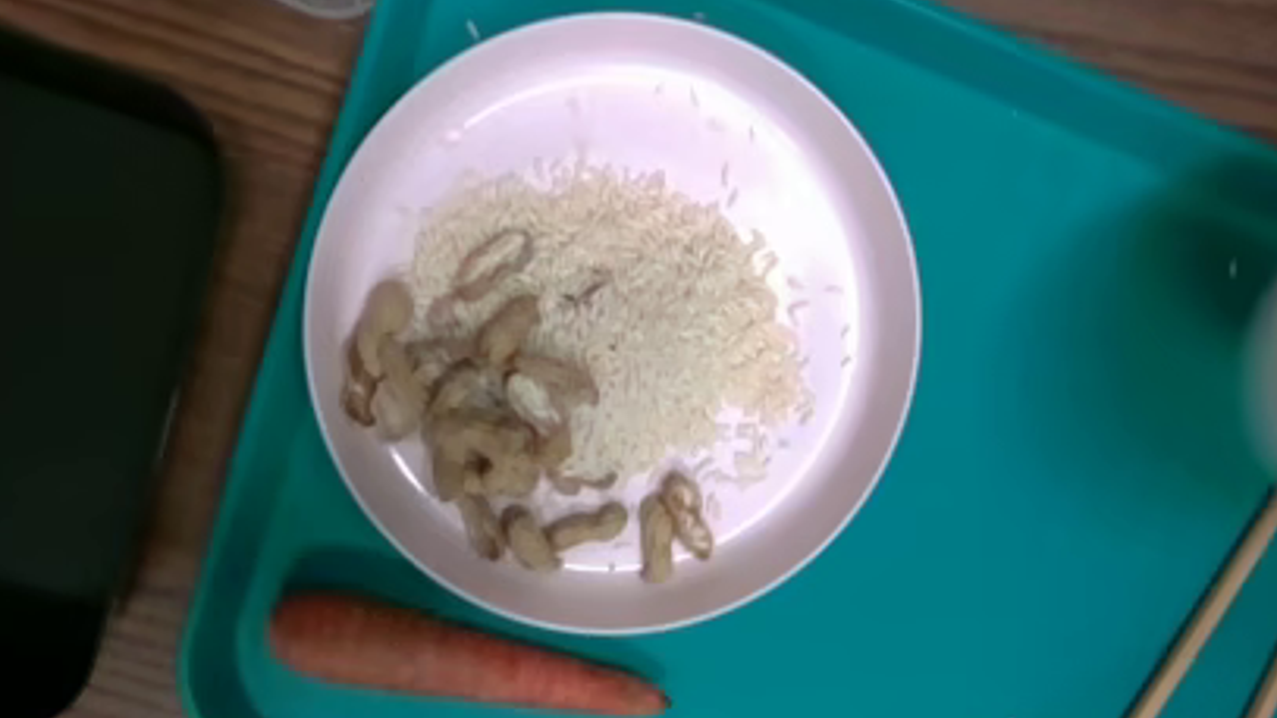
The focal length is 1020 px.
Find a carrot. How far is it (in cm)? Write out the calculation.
Location: (352, 641)
Edges: (270, 627), (663, 692)
Apparent span = √((663 − 270)² + (692 − 627)²) = 398 px
Physical span ≈ 12.5 cm
Distance from the camera = focal length × physical span ÷ apparent span = 1020 × 12.5 ÷ 398 = 32.0 cm
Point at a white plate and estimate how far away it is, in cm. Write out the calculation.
Location: (619, 89)
Edges: (611, 14), (611, 631)
Apparent span = 631 − 14 = 617 px
Physical span ≈ 18.8 cm
Distance from the camera = focal length × physical span ÷ apparent span = 1020 × 18.8 ÷ 617 = 31.1 cm
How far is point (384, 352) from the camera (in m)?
0.304
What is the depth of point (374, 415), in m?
0.308
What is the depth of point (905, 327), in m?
0.318
